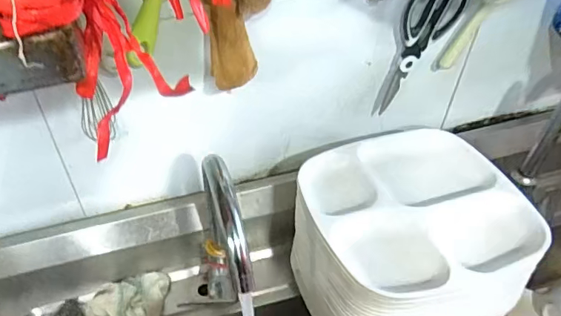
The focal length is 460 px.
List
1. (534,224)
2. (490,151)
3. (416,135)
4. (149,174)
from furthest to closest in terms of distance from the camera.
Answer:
1. (490,151)
2. (416,135)
3. (149,174)
4. (534,224)

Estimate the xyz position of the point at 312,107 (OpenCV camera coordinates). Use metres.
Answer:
(0.042, -0.073, 0.683)

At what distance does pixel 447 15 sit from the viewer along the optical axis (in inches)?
24.80

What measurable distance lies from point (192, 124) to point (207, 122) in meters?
0.022

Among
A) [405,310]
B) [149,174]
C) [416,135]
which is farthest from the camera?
[416,135]

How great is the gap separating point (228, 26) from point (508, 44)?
461 mm

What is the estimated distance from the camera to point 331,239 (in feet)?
1.835

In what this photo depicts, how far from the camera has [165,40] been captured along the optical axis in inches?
20.19

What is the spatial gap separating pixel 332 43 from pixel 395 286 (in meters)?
0.311

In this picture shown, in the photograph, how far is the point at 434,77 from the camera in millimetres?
712

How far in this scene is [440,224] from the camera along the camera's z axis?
581mm

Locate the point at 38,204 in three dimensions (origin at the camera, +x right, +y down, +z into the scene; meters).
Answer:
(-0.541, 0.103, 0.953)

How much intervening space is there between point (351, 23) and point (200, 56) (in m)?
0.198

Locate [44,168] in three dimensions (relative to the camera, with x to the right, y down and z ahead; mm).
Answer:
(-523, 23, 948)

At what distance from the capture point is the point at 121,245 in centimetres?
65.2

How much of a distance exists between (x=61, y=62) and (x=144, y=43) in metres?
0.320

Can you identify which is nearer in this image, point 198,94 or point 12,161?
point 198,94

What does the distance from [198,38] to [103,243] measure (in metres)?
0.331

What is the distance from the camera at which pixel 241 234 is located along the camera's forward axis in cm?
43.9

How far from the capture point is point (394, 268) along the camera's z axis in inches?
21.26

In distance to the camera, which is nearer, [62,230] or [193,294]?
[62,230]

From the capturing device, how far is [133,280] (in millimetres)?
705

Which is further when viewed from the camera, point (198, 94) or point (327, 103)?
point (327, 103)
